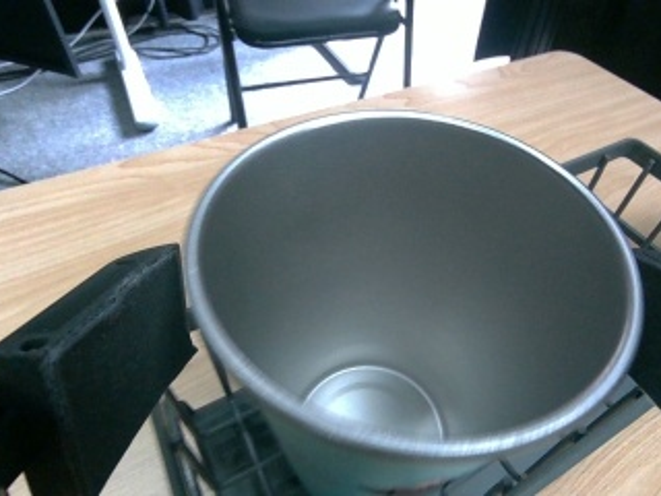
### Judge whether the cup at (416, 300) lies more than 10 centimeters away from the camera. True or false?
True.

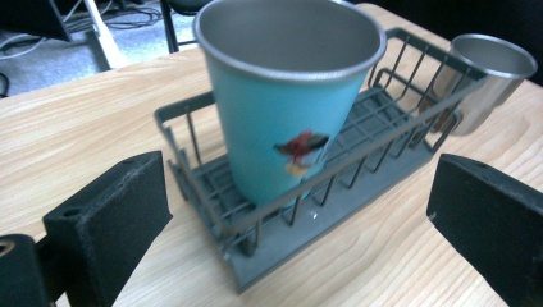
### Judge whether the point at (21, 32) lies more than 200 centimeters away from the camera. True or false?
False.

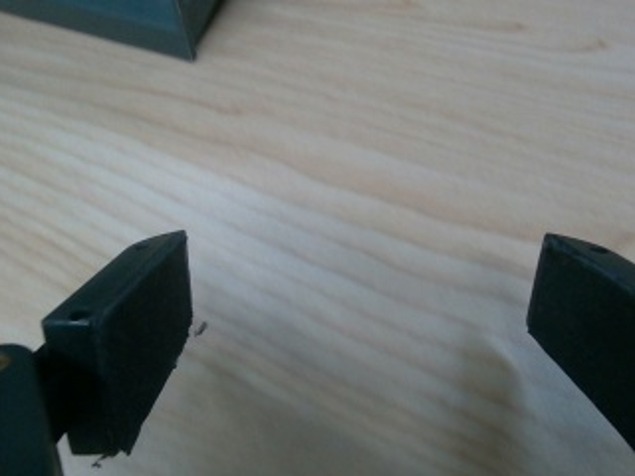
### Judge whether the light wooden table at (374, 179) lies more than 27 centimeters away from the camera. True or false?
False.

